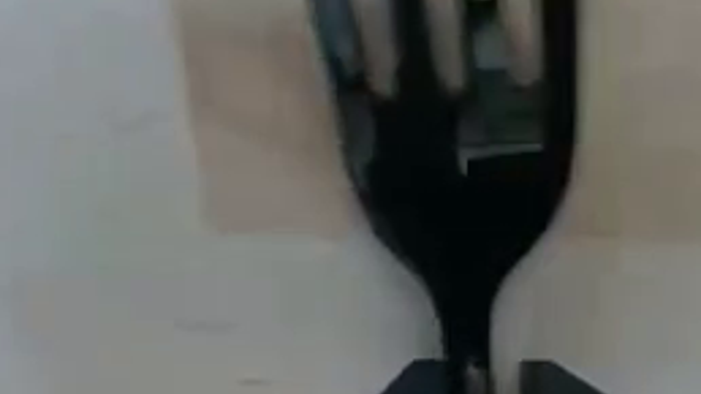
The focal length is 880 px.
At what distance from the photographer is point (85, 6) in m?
0.09

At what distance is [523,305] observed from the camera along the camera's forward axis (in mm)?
101

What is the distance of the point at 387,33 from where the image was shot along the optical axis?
8.8 centimetres

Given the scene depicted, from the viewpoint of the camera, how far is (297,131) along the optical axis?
0.10 meters

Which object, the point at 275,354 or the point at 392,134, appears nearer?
the point at 392,134

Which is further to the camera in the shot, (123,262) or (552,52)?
(123,262)

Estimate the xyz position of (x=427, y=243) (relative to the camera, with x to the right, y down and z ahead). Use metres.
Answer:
(0.009, 0.005, 0.096)

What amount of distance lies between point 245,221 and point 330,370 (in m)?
0.02

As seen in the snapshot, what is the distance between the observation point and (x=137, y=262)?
10.8 cm

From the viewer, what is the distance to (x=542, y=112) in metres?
0.09

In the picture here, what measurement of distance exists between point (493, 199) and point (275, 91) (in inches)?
1.00

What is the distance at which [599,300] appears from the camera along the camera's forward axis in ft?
0.34

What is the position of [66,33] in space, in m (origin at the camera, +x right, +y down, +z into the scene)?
(-0.029, -0.017, 0.094)

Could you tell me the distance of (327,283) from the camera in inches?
4.16

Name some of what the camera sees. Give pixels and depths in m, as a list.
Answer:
- black fork [463, 221]: 0.095 m

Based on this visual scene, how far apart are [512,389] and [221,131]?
4.6 centimetres
